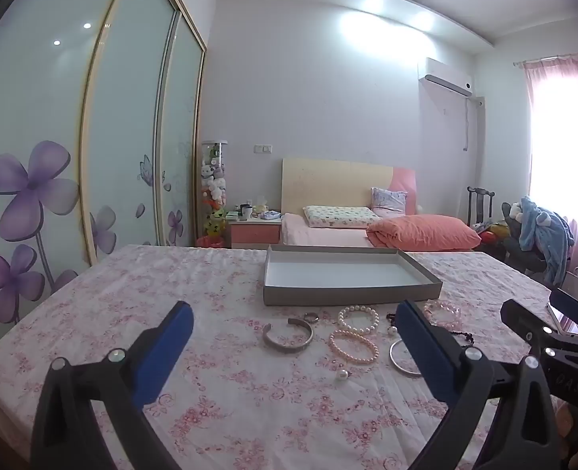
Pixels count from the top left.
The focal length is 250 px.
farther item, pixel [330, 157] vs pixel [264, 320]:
pixel [330, 157]
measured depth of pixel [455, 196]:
2.65 m
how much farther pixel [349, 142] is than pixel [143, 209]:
1.04 m
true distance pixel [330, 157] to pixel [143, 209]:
1.83 m
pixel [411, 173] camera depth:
2.45 m
